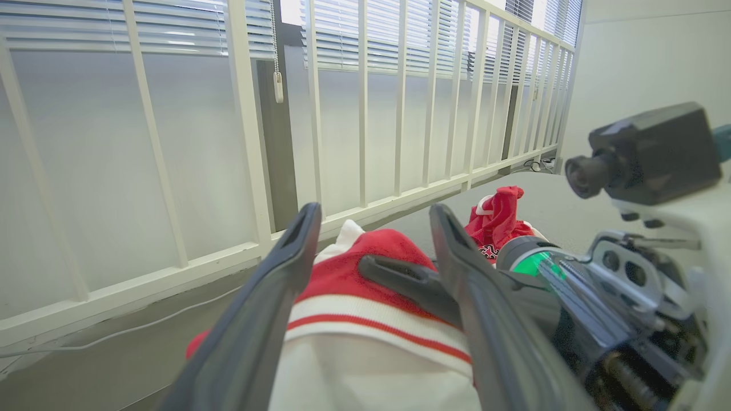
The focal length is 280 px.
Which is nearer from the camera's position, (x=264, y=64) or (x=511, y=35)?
(x=264, y=64)

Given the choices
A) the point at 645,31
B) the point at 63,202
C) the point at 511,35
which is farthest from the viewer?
the point at 645,31

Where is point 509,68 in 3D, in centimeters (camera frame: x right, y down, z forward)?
(85.1, -76.2, 162.7)

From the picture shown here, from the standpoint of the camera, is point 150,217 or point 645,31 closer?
point 150,217

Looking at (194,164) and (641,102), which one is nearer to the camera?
(194,164)

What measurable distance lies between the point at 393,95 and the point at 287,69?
1.435ft

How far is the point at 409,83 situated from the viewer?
115.3 cm

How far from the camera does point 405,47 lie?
102.8cm

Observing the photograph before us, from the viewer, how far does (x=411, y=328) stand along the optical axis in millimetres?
94

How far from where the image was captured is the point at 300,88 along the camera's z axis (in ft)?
3.115

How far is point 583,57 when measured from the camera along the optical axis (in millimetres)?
2164

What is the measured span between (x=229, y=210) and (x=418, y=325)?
985 mm

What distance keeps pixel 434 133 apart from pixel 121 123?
1.159 meters

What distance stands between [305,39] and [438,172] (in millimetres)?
895

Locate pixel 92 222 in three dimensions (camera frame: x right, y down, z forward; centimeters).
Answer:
(-72.9, 7.0, 70.8)

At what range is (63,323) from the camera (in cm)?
51.9

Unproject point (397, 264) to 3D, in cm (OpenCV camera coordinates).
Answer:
(1.2, 2.6, 10.6)

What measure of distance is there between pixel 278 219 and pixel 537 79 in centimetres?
198.5

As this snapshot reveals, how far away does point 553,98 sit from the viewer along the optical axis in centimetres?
218.3

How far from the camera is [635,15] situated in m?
1.844

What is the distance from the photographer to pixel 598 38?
80.98 inches

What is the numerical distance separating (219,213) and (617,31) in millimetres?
2865

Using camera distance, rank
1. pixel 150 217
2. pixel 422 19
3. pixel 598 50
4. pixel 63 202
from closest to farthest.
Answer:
pixel 63 202 → pixel 150 217 → pixel 422 19 → pixel 598 50
